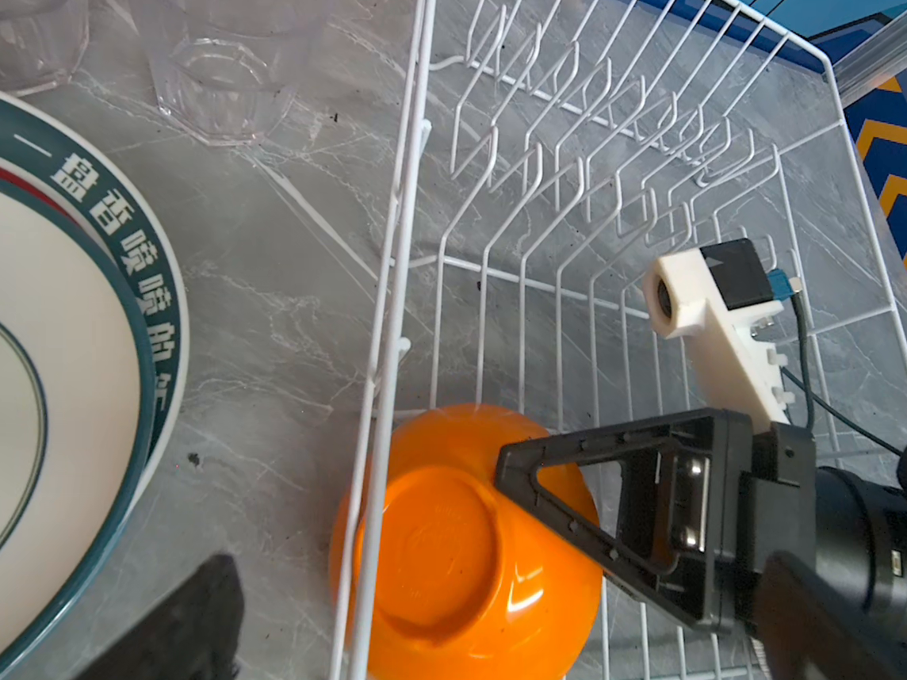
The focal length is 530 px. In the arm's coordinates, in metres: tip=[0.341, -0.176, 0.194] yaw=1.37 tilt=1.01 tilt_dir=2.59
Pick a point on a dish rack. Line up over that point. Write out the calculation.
Dish rack: at (520, 251)
Spot straight below the gripper: (379, 579)
Gap right in the image: about 0.113 m
Gap up in the image: about 0.177 m
Image right, in the arm's axes = (cos(yaw), sin(yaw)) = (cos(1.37), sin(1.37)) = (0.199, 0.980)
Image up, in the arm's axes = (-sin(yaw), cos(yaw)) = (-0.980, 0.199)
Move = gap right * image right + gap up * image up = 0.113 * (0.199, 0.980) + 0.177 * (-0.980, 0.199) = (-0.151, 0.146) m
New position = tip + move = (0.341, -0.176) + (-0.151, 0.146) = (0.190, -0.030) m
Length of the move = sqrt((-0.151)^2 + 0.146^2) = 0.210 m
Lined up before the move (within 0.02 m)? 0.210 >= 0.02, so no
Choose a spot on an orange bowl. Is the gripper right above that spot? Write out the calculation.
Orange bowl: at (484, 617)
Spot straight below the gripper: (379, 579)
Gap right in the image: about 0.050 m
Gap up in the image: about -0.013 m
Image right, in the arm's axes = (cos(yaw), sin(yaw)) = (cos(1.37), sin(1.37)) = (0.199, 0.980)
Image up, in the arm's axes = (-sin(yaw), cos(yaw)) = (-0.980, 0.199)
Move = gap right * image right + gap up * image up = 0.050 * (0.199, 0.980) + (-0.013) * (-0.980, 0.199) = (0.023, 0.046) m
New position = tip + move = (0.341, -0.176) + (0.023, 0.046) = (0.364, -0.130) m
Length of the move = sqrt(0.023^2 + 0.046^2) = 0.051 m
Lined up (within 0.02 m)? 0.051 >= 0.02, so no
